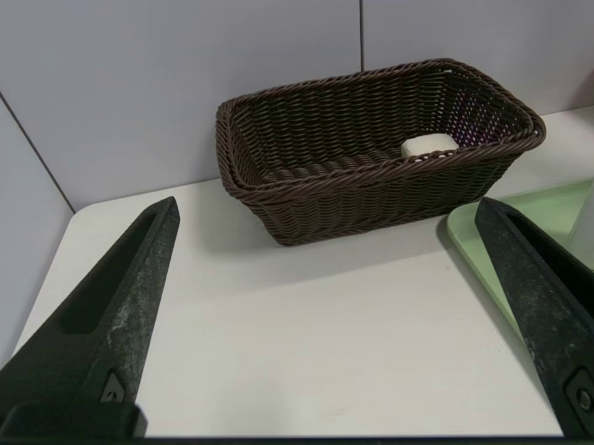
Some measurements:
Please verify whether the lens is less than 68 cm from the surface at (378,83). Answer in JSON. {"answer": true}
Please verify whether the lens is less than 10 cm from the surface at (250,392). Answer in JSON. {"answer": false}
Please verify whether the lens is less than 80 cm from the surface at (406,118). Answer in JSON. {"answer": true}
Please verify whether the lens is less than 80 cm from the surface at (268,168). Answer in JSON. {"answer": true}
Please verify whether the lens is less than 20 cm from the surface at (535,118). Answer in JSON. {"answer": false}
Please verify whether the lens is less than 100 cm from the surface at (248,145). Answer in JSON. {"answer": true}
